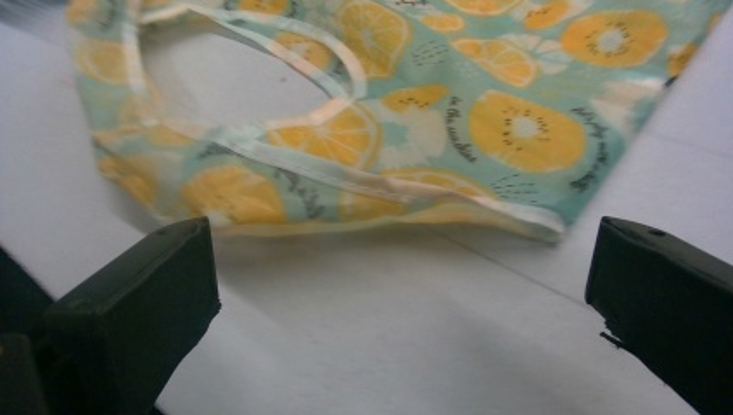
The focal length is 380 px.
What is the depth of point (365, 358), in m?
0.132
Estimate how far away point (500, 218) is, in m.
0.137
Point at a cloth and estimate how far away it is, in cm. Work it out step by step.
Pixel: (495, 94)
Opposite edges: (89, 120), (643, 120)
Span in pixels = 643 - 89 = 554 px
Physical span ~ 26.0 cm
Distance from the camera = focal length * physical span / span in pixels = 380 * 26.0 / 554 = 17.8 cm
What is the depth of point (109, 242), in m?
0.173
